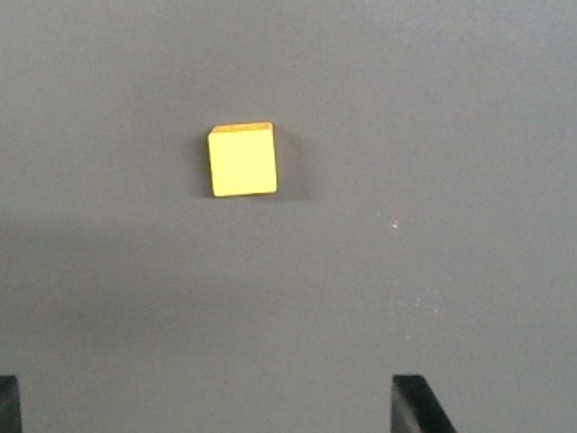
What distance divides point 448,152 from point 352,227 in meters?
0.104

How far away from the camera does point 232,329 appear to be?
1.910 ft

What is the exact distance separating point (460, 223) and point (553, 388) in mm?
182

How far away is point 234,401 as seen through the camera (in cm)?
60.0

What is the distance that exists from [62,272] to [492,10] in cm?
43.3

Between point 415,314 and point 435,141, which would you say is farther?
point 415,314

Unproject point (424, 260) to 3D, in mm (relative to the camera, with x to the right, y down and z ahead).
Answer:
(118, 38, 572)

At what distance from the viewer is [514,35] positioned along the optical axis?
527 millimetres

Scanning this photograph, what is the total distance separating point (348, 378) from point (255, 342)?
92mm

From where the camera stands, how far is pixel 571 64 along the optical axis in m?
0.534

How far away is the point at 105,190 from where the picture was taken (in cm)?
54.5

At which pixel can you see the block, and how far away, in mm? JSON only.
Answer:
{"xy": [244, 159], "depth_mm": 494}

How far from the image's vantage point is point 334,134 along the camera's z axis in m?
0.541

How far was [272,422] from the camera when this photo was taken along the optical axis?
1.992 ft

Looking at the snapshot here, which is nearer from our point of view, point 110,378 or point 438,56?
point 438,56

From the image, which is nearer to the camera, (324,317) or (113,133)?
(113,133)

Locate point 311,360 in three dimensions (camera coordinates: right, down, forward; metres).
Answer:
(0.020, 0.131, 0.593)

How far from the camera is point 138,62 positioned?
0.518 m
